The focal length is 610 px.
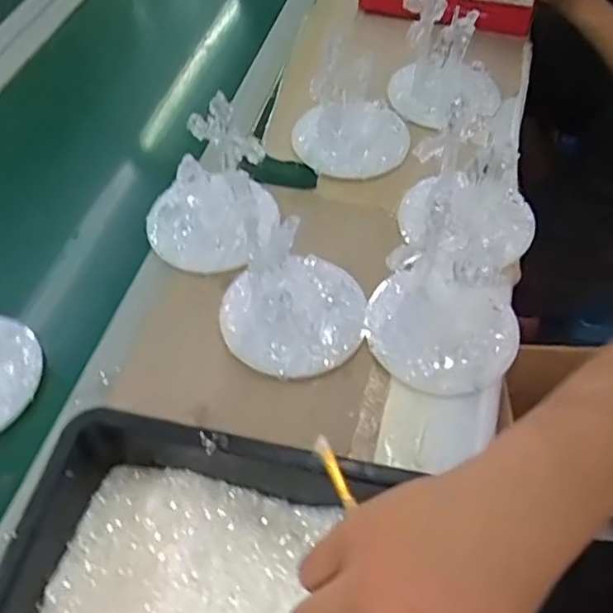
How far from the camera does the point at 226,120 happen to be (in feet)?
1.804

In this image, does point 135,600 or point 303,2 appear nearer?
point 135,600

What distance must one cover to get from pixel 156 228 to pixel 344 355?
0.235 metres

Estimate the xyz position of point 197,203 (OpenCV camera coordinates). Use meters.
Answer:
(-0.110, -0.104, 0.618)

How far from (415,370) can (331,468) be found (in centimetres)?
20.2

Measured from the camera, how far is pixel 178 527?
409 mm

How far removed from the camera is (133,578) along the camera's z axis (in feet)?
1.286

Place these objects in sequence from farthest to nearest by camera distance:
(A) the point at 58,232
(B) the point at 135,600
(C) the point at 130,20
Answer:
(C) the point at 130,20 > (A) the point at 58,232 > (B) the point at 135,600

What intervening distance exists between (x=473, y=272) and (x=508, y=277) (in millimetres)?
95

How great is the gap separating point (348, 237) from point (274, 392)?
242 millimetres

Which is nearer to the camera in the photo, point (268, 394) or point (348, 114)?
point (268, 394)

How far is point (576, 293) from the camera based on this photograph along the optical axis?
1.083m

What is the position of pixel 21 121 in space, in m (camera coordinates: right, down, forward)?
(-0.476, -0.308, 1.018)

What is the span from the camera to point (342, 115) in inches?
26.67

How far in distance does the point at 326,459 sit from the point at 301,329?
204 millimetres

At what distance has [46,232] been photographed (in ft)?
3.710

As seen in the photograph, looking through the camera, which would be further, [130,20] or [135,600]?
[130,20]

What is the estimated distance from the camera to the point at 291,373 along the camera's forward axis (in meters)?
0.515

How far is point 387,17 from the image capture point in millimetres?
830

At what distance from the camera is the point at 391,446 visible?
477mm

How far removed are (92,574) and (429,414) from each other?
0.890ft

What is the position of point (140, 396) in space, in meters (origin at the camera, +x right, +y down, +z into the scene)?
(-0.139, 0.075, 0.510)

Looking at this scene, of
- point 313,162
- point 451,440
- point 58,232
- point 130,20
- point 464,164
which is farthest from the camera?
point 130,20
